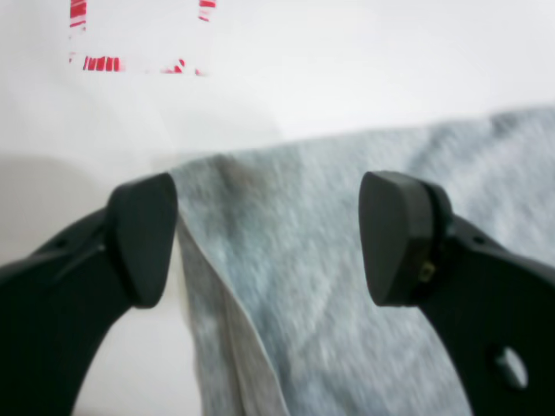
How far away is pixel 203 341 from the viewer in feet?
0.54

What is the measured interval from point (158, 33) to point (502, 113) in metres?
0.20

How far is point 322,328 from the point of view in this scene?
0.16m

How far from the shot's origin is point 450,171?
0.539ft

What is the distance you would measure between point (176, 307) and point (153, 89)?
0.13 meters

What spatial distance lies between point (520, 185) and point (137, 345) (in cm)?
22.3

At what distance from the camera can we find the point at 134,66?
18.5cm

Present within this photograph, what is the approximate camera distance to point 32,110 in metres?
0.18

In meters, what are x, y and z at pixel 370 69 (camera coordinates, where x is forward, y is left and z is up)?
(0.177, -0.052, 0.078)

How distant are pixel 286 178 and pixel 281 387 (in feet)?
0.35

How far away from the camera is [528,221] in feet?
0.53

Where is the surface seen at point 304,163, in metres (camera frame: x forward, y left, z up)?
(0.172, -0.015, 0.024)

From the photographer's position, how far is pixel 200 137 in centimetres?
17.9

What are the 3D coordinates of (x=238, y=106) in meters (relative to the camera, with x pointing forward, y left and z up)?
(0.181, 0.022, 0.058)

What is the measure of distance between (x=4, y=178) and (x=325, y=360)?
0.21 metres

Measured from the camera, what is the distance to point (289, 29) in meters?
0.18

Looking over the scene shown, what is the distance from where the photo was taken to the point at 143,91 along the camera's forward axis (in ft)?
0.60

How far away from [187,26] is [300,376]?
206mm
